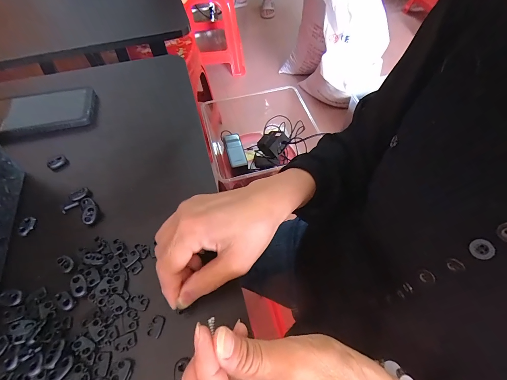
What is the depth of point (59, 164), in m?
0.322
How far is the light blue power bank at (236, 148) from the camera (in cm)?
80.3
